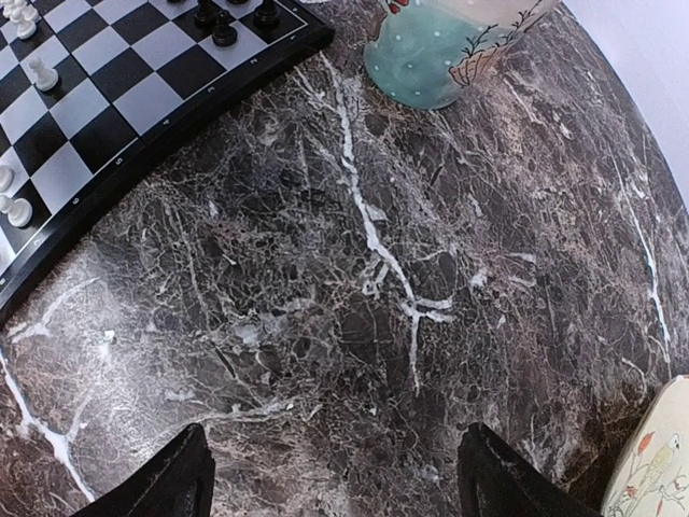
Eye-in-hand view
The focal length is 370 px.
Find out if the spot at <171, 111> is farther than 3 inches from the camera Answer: Yes
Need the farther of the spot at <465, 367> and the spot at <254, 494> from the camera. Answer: The spot at <465, 367>
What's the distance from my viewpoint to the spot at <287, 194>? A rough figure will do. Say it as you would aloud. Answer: Eight inches
